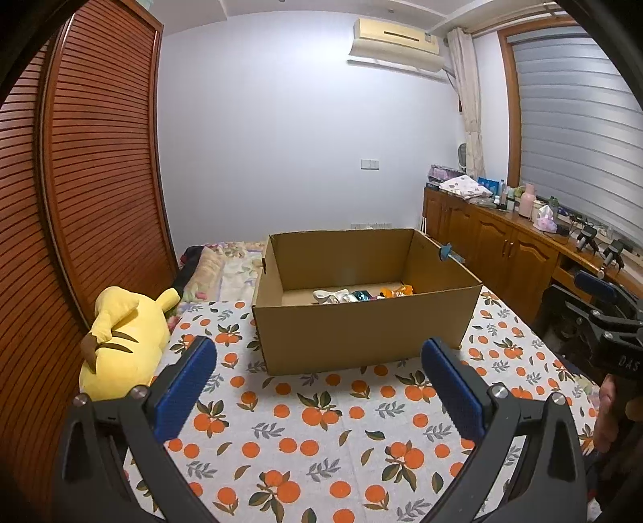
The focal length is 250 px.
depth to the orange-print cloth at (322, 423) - 249 millimetres
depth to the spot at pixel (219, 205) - 2009 millimetres
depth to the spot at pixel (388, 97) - 1771 millimetres
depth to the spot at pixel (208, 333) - 388 millimetres
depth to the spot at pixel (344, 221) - 2270 millimetres
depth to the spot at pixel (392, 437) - 223 millimetres
